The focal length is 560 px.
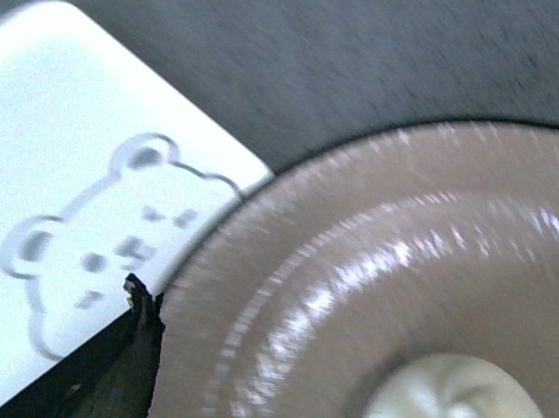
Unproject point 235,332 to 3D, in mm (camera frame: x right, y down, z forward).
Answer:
(-15, 42, 193)

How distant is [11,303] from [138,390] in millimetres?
210

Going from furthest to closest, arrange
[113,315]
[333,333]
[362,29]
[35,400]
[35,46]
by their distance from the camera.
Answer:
[35,46]
[362,29]
[113,315]
[333,333]
[35,400]

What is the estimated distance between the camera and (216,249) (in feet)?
0.65

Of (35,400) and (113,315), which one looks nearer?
(35,400)

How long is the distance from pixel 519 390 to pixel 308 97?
190mm

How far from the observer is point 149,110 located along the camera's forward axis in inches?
12.88

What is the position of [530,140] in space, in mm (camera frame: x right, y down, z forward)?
(88, -24, 187)

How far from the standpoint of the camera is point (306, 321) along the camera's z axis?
7.81 inches

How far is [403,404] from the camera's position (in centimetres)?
16.5

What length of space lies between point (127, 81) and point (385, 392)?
253mm

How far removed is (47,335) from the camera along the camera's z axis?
259 millimetres

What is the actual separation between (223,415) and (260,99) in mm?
181

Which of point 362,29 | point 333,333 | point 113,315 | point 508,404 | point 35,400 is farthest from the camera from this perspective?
point 362,29

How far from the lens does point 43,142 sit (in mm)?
337

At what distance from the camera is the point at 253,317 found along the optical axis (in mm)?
196

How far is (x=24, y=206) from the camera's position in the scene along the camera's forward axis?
310 mm

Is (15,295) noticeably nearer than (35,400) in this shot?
No

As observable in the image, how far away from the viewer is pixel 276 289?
7.85 inches

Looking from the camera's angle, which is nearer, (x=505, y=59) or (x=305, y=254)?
(x=305, y=254)

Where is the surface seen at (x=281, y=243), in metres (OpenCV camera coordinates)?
(0.001, 0.013, 0.202)

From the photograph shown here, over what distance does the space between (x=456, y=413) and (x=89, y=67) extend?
12.17 inches

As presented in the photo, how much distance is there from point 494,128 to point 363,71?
0.400 ft
